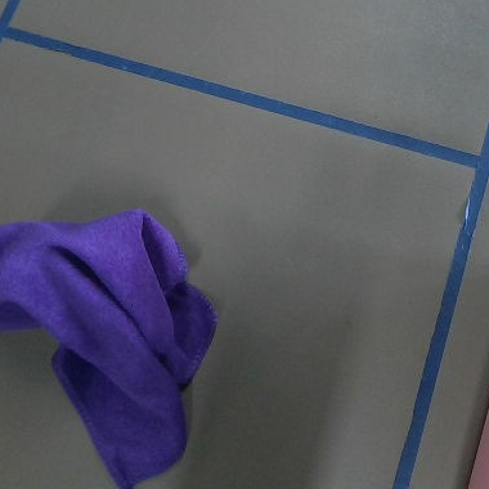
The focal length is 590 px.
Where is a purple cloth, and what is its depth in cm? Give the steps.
Location: (101, 283)
Endpoints: (14, 224), (179, 396)
Size in pixels = √((179 - 14)² + (396 - 224)²) = 238 px
Physical size ≈ 15.1 cm
Depth = focal length × physical size / size in pixels = 590 × 15.1 / 238 = 37.4 cm
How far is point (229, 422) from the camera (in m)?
0.41
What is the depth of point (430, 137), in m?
0.45
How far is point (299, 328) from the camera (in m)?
0.42
